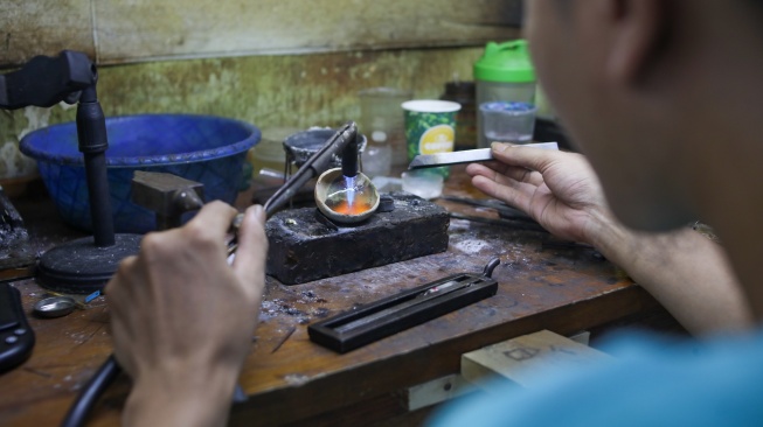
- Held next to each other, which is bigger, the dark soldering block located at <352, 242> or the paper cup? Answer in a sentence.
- bigger is the dark soldering block
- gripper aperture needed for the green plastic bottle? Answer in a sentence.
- My estimate is 9 centimeters.
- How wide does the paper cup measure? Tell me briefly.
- Maybe 6 centimeters.
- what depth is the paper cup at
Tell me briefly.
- Somewhere near 155 centimeters.
